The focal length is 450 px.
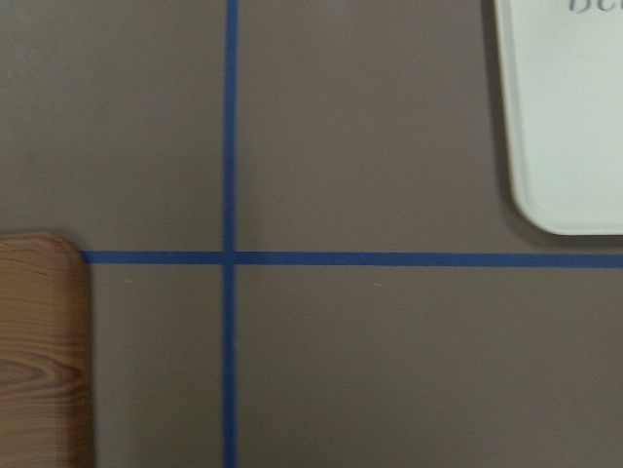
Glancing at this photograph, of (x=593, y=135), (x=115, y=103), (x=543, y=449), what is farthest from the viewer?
(x=115, y=103)

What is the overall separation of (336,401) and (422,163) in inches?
7.28

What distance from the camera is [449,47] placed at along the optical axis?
0.35 meters

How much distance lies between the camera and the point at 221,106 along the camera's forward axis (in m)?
0.36

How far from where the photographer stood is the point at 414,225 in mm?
335

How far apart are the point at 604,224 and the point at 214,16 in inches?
13.39

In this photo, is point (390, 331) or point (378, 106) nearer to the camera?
point (390, 331)

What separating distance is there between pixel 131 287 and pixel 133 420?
96mm

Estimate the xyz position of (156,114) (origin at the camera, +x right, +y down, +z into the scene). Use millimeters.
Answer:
(-124, -97, 361)

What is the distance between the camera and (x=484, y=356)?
1.045 ft

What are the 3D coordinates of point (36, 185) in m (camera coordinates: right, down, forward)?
(-0.218, -0.040, 0.357)

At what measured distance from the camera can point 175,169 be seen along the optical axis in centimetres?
35.3

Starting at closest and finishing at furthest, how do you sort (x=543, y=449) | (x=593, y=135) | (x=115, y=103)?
(x=543, y=449), (x=593, y=135), (x=115, y=103)

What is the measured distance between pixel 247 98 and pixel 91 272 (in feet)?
0.59

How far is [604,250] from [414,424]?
185 mm

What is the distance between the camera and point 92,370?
1.091 feet

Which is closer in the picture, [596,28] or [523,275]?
[523,275]

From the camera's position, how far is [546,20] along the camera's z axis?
0.35 metres

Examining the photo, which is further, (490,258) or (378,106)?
(378,106)

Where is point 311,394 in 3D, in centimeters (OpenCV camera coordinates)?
(-0.1, 11.2, 32.1)

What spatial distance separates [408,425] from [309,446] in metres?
0.07

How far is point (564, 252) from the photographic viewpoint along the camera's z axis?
1.069ft

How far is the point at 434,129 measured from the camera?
13.58 inches
